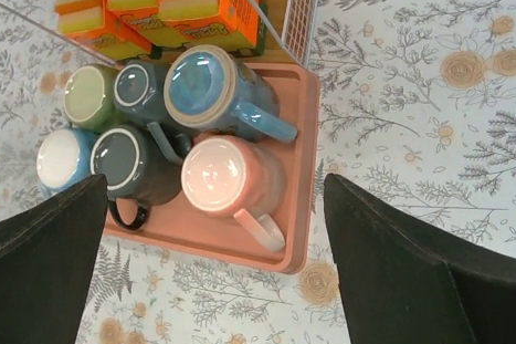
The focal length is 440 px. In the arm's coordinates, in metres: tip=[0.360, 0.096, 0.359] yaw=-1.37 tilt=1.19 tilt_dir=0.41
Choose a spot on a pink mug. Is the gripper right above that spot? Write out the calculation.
Pink mug: pixel (229, 175)
Spot straight below the gripper: (377, 224)
Error right in the picture ≈ -0.115 m
Error up in the picture ≈ 0.045 m
Picture right, in the arm's axes = (cos(yaw), sin(yaw)) = (cos(-1.37), sin(-1.37)) = (0.199, -0.980)
Picture up, in the arm's axes = (-sin(yaw), cos(yaw)) = (0.980, 0.199)
Move = error right * picture right + error up * picture up = -0.115 * (0.199, -0.980) + 0.045 * (0.980, 0.199) = (0.021, 0.122) m
Goal = tip + move = (0.360, 0.096) + (0.021, 0.122) = (0.381, 0.218) m
Distance to move = sqrt(0.021^2 + 0.122^2) = 0.124 m
Lined up (within 0.02 m)? 0.124 >= 0.02, so no
